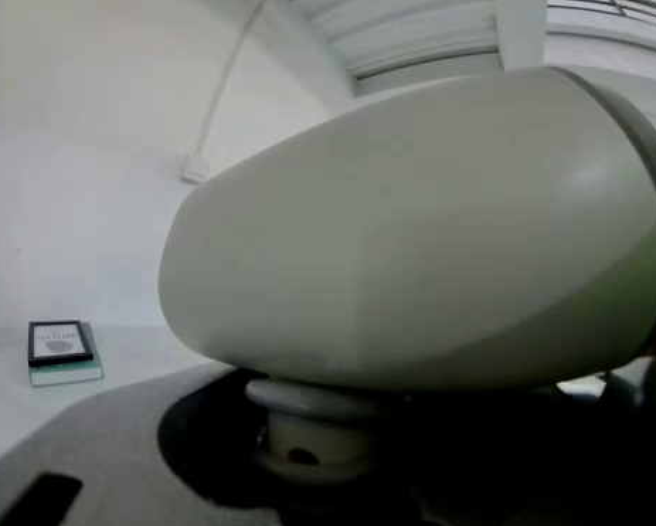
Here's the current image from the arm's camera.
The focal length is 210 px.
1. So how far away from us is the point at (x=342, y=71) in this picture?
1290 mm
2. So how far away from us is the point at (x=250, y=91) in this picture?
769 mm
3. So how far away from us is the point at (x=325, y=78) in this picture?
1155 mm
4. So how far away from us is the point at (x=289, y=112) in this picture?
980 mm
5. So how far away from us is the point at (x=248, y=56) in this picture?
703 mm
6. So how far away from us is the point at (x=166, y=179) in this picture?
597 mm
